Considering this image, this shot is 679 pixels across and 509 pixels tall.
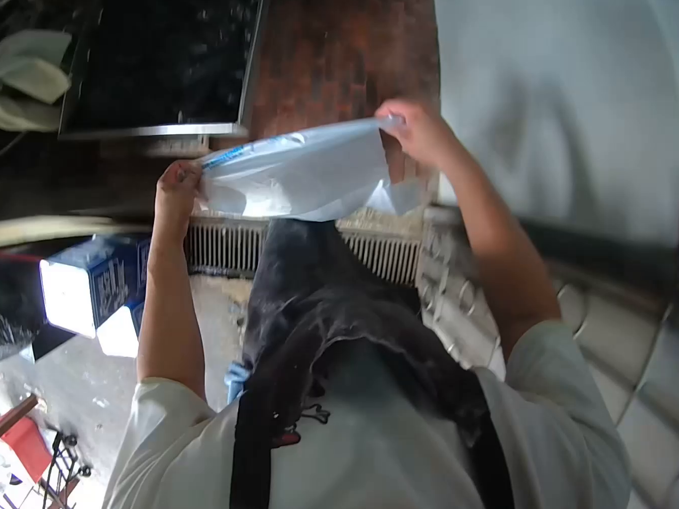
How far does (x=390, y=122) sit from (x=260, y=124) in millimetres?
929

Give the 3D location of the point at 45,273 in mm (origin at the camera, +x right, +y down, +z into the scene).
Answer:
(-956, 56, 675)

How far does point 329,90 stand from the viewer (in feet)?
3.782

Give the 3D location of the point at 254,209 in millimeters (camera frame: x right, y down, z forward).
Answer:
(-159, -87, 568)

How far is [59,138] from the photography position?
0.606 meters

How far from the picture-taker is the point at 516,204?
26.19 inches

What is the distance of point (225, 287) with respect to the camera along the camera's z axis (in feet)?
4.634

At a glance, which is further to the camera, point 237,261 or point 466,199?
point 237,261

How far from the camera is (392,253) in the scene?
1.527 meters

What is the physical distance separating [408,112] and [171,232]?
0.372 metres

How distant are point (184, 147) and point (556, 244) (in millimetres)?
946

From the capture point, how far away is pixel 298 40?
1.107 m

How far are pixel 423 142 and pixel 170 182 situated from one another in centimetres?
37.0

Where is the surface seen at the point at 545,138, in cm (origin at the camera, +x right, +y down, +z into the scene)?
(49.3, -26.9, 57.6)

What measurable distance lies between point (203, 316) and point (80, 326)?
72.3cm

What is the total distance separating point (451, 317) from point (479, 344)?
0.609 ft

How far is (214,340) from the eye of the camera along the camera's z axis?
146.2 centimetres

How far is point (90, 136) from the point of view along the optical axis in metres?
0.635

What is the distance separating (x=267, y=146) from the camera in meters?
0.433
